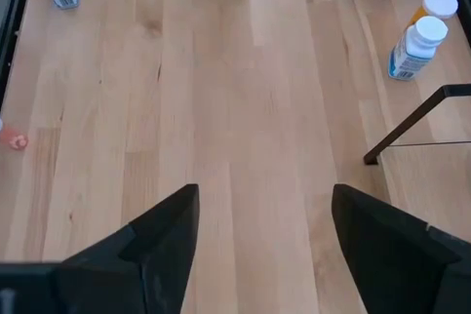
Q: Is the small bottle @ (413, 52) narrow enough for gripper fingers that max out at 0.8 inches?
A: no
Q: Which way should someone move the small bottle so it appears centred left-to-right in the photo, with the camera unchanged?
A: left
